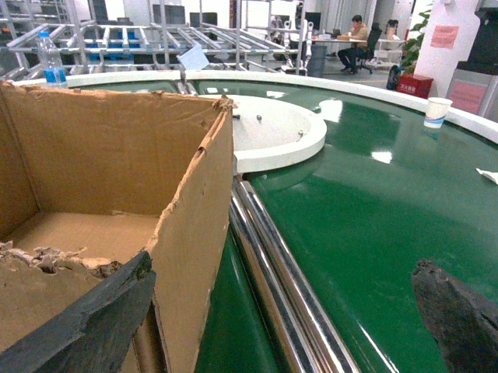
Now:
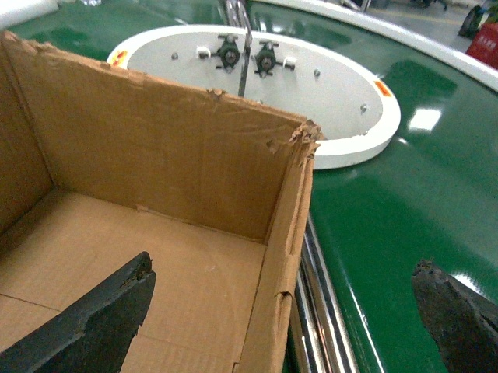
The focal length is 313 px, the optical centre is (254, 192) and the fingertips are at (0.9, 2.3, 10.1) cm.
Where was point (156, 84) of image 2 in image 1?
[114, 95]
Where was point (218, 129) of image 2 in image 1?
[164, 121]
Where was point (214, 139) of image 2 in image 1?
[163, 130]
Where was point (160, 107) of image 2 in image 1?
[120, 113]
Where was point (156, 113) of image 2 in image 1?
[118, 119]
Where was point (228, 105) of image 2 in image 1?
[167, 100]
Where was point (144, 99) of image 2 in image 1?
[107, 108]
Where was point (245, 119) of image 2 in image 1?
[182, 108]
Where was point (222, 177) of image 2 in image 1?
[175, 162]
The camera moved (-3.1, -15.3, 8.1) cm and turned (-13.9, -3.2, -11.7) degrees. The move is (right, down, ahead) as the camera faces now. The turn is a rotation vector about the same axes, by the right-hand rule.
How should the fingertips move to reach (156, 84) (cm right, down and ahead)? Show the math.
Match in image 1: (114, 95)
Lens distortion: small
Without the rotation = (114, 95) rotated by (13.9, 3.2, 11.7) degrees = (151, -22)
Shift in y = -22 - 84 = -106 px
Pixels from centre = -22 - 192 = -214 px
Depth = (focal length * move down - pixels from centre * move ahead) / shift = (313 * (-15.3) - (-214) * 8.1) / (-106) = (-4788.9 - (-1733.4)) / (-106) = -3055.5 / (-106) = 28.8 cm
Right of the camera = (x - centre x) * depth / focal length = (156 - 254) * 28.8 / 313 = -9.0 cm
Down from the camera = (y - centre y) * depth / focal length = (84 - 192) * 28.8 / 313 = -9.9 cm
Offset = (right, down, depth) - fingertips = (-9.0, -9.9, 28.8) - (0.9, 2.3, 10.1) = (-9.9, -12.2, 18.7) cm
Would closing now pinch that exact spot? no
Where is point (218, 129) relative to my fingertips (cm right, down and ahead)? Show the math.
Match in image 1: (164, 121)
Lens distortion: small
Without the rotation = (164, 121) rotated by (13.9, 3.2, 11.7) degrees = (200, 20)
Shift in y = 20 - 129 = -109 px
Pixels from centre = 20 - 192 = -172 px
Depth = (focal length * move down - pixels from centre * move ahead) / shift = (313 * (-15.3) - (-172) * 8.1) / (-109) = (-4788.9 - (-1393.2)) / (-109) = -3395.7 / (-109) = 31.2 cm
Right of the camera = (x - centre x) * depth / focal length = (218 - 254) * 31.2 / 313 = -3.6 cm
Down from the camera = (y - centre y) * depth / focal length = (129 - 192) * 31.2 / 313 = -6.3 cm
Offset = (right, down, depth) - fingertips = (-3.6, -6.3, 31.2) - (0.9, 2.3, 10.1) = (-4.5, -8.6, 21.1) cm
Would closing now pinch that exact spot? no
